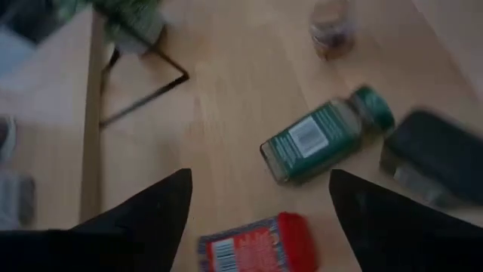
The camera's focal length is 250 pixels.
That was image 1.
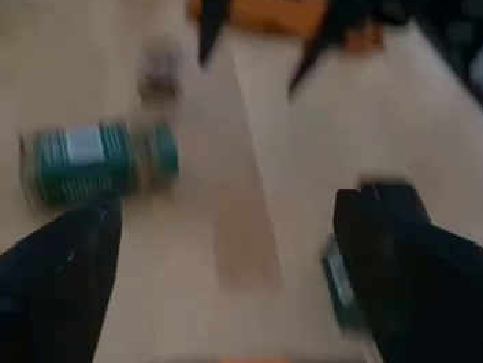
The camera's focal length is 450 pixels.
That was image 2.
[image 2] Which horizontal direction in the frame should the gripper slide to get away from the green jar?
right
